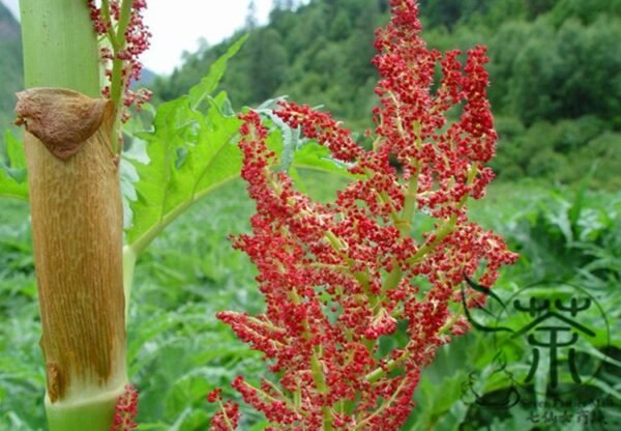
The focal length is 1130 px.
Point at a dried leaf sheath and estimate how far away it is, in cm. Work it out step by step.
Position in the image: (75, 240)
Endpoints: (62, 91), (87, 393)
Span in the image = √((87 − 62)² + (393 − 91)²) = 303 px
True span ≈ 12.3 cm
Distance = focal length × true span ÷ span in the image = 1130 × 12.3 ÷ 303 = 45.9 cm
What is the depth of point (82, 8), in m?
0.458
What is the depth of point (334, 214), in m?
0.466
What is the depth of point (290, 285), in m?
0.450
